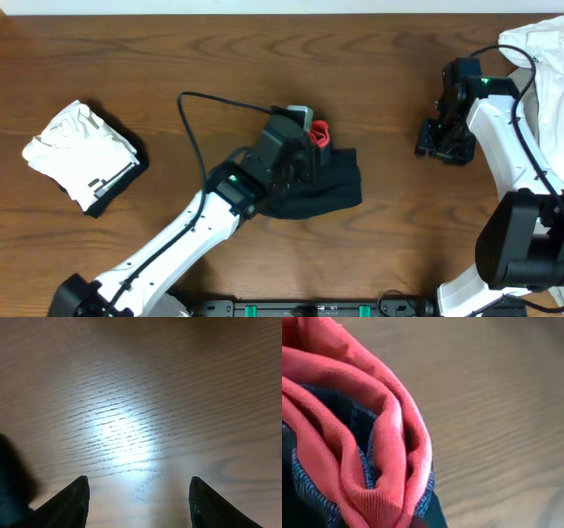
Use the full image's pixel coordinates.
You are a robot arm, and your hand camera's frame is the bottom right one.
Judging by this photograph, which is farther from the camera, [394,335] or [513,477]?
[513,477]

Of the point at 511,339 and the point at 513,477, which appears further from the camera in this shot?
the point at 511,339

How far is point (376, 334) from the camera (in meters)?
0.299

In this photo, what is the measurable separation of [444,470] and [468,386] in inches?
2.86

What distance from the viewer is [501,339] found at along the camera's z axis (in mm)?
367

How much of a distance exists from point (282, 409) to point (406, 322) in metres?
0.212

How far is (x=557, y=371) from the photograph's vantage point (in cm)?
40.0

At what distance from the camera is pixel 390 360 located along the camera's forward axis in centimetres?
30.1

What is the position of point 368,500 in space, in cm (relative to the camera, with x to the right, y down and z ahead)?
(-1.2, 1.6, 8.8)

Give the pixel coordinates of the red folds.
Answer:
(357, 436)

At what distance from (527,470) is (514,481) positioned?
0.058 ft

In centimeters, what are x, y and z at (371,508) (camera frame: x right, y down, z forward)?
(-1.1, 1.8, 8.8)

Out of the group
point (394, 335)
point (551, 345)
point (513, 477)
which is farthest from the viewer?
point (551, 345)

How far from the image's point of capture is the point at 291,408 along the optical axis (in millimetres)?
117

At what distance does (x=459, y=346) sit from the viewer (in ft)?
1.116

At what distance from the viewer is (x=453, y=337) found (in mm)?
338

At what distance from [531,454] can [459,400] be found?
3.25 inches

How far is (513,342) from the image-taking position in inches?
14.75
